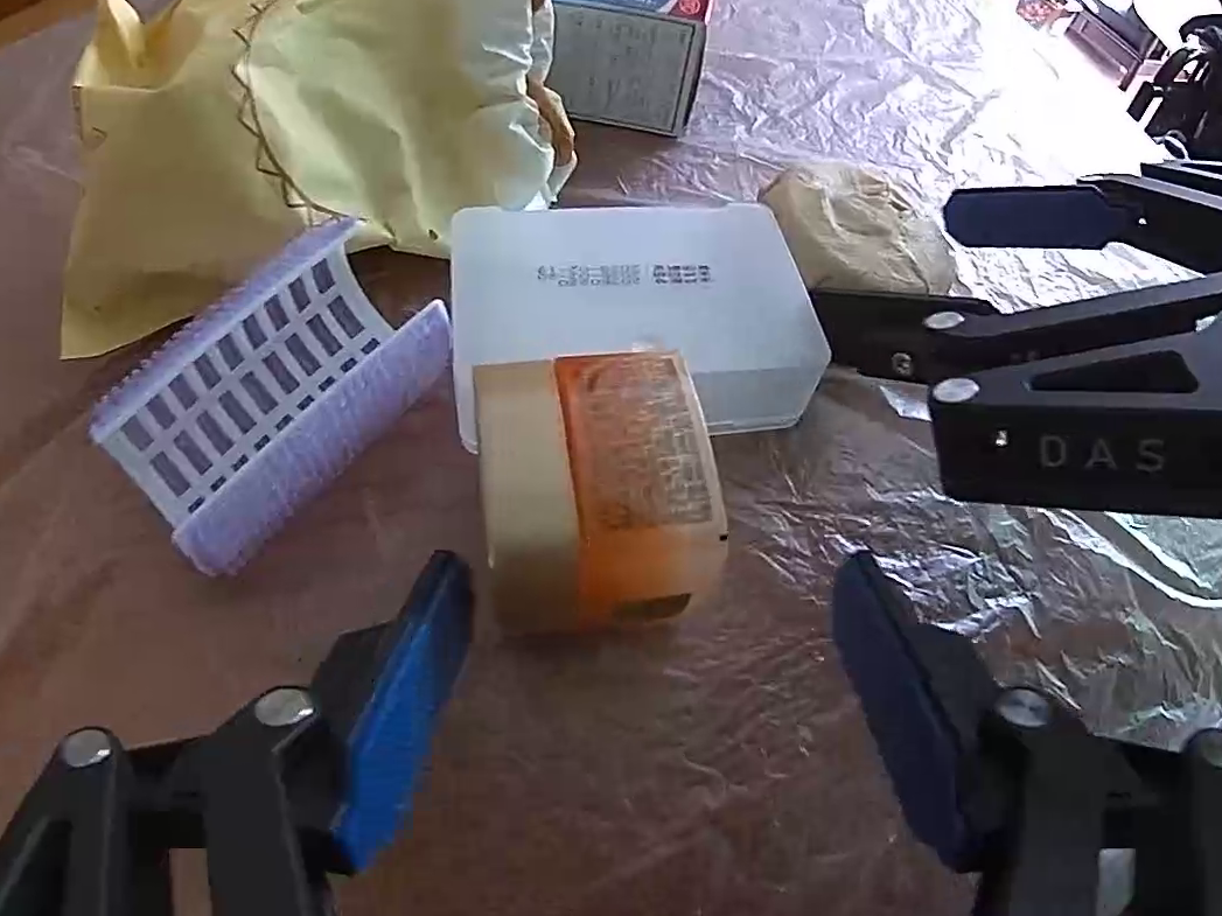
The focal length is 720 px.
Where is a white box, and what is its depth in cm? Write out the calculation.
Position in the image: (704, 285)
Opposite edges: (454, 330), (811, 307)
Size in pixels = sqrt((811 - 454)^2 + (330 - 307)^2) = 358 px
Real size ≈ 7.6 cm
Distance = focal length * real size / size in pixels = 720 * 7.6 / 358 = 15.3 cm
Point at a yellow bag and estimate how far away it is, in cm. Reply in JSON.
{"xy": [367, 69], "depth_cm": 15.3}
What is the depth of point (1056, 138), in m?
0.274
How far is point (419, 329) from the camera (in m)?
0.133
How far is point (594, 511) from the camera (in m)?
0.102
